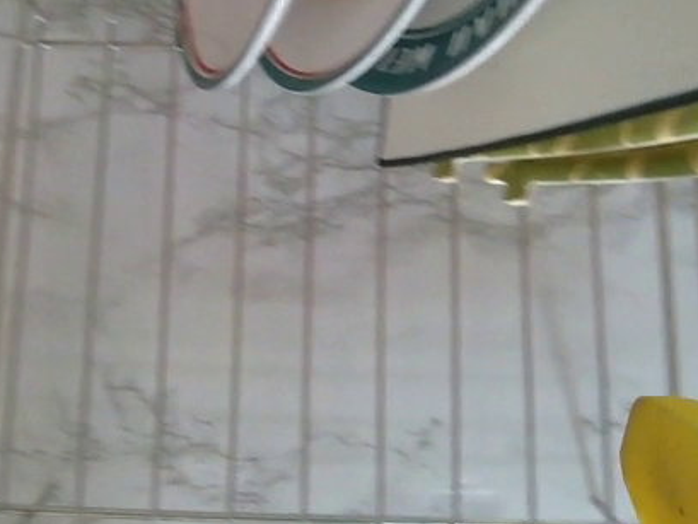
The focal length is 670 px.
fingertips to the dish rack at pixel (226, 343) along approach axis - 17.0 cm
lateral correction for the dish rack - left
